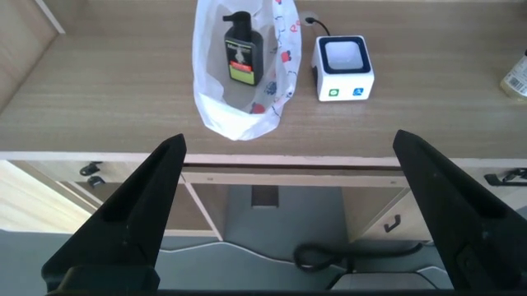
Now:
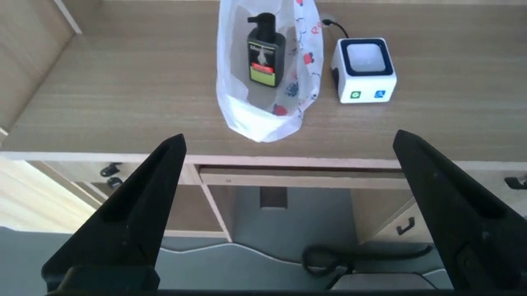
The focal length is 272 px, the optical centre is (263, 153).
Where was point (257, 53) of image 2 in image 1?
[234, 51]
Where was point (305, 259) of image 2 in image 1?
[297, 258]
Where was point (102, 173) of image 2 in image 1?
[82, 172]
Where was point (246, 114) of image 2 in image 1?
[219, 113]
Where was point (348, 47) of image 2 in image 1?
[327, 45]
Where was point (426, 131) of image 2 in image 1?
[403, 129]
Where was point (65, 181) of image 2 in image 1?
[50, 180]
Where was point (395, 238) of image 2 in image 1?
[384, 236]
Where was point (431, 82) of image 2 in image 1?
[411, 80]
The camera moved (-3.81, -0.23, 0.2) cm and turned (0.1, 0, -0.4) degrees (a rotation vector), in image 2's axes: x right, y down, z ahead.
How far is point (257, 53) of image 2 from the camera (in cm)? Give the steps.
In image 1: (234, 51)
Lens distortion: small
With the camera's turn undone = (234, 51) rotated by (-0.1, 0, 0.4) degrees = (235, 51)
Shift in x = 235 - 257 = -22 px
Pixels from centre = 235 - 263 = -28 px
Depth = (focal length * move right - pixels from centre * move ahead) / shift = (272 * (-3.81) - (-28) * 0.2) / (-22) = (-1036.32 - (-5.6)) / (-22) = -1030.72 / (-22) = 46.9 cm
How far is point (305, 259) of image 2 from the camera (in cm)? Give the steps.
In image 1: (297, 258)
Lens distortion: small
With the camera's turn undone = (297, 258) rotated by (-0.1, 0, 0.4) degrees = (296, 259)
Shift in x = 296 - 305 = -9 px, too small to triangulate
Depth ≈ 102.9 cm
